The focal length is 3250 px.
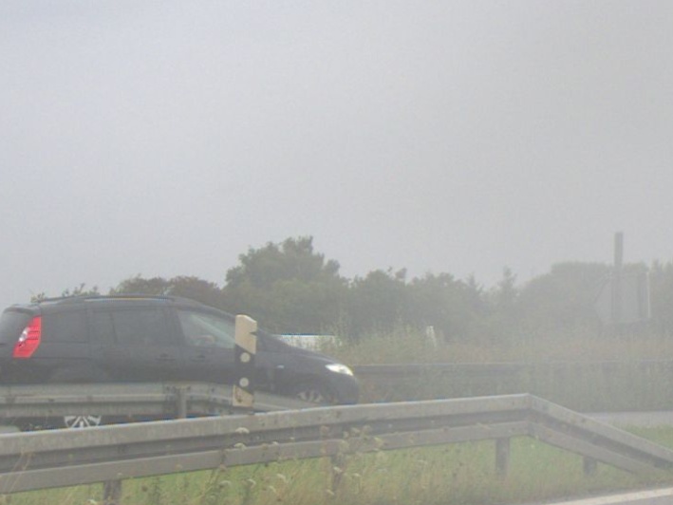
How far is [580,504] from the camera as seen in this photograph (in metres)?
22.5

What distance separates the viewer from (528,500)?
22537 millimetres

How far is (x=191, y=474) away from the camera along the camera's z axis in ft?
61.2

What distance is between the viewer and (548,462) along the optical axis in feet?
89.6
